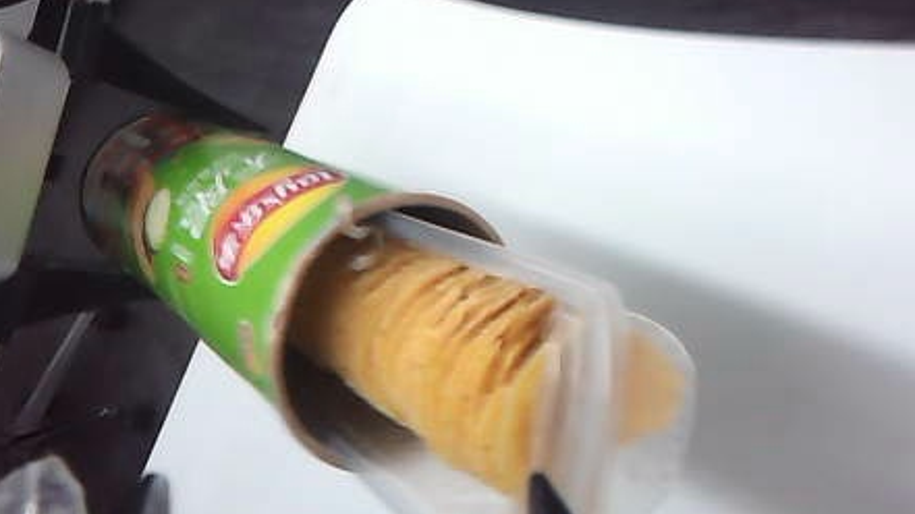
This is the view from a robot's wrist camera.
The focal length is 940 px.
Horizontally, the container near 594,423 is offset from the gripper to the right.
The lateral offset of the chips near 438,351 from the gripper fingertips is 0.9 cm to the right.
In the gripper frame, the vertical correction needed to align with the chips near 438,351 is 6.6 cm down.
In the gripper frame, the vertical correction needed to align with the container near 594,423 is 6.4 cm down.
